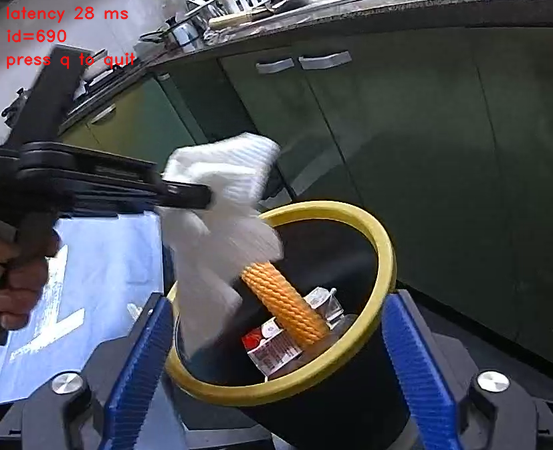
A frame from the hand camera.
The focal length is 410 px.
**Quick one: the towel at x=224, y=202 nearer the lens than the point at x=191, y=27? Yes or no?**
yes

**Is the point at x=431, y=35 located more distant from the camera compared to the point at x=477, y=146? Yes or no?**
no

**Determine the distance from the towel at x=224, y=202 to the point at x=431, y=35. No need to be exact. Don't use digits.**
three hundred thirty-nine millimetres

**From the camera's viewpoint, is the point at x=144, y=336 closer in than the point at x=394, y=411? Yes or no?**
yes

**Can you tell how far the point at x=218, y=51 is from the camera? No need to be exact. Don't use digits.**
nine hundred ninety-three millimetres

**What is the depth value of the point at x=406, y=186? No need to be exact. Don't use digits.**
seven hundred thirty-six millimetres

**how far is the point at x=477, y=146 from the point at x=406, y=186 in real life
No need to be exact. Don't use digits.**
two hundred thirty-three millimetres

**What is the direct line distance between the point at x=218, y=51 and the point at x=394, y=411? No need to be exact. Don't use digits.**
nine hundred nineteen millimetres

